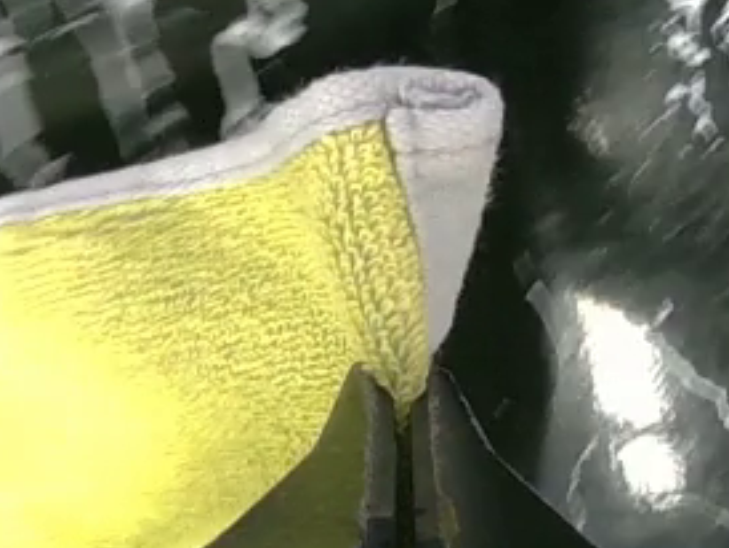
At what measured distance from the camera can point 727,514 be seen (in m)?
0.310

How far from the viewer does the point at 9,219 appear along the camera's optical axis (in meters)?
0.187

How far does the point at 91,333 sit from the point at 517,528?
0.115m

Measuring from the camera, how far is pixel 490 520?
91 millimetres

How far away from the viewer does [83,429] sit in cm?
19.7

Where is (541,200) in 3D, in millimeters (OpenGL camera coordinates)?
(50, 21, -290)

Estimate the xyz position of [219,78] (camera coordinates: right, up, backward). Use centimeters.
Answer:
(-4.0, 5.5, -29.3)

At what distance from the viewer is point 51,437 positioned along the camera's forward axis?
20.0 cm

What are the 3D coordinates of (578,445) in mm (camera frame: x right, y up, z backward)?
(64, -51, -310)

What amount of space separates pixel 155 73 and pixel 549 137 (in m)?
0.111

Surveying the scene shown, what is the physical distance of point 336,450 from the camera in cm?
11.3

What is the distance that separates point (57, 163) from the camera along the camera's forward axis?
0.306 metres

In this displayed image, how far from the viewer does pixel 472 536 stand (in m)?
0.087

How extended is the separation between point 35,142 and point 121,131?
2.6 cm

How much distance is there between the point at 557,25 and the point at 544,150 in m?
0.034

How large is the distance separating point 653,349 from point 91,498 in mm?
166

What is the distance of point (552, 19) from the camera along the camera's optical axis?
0.905ft
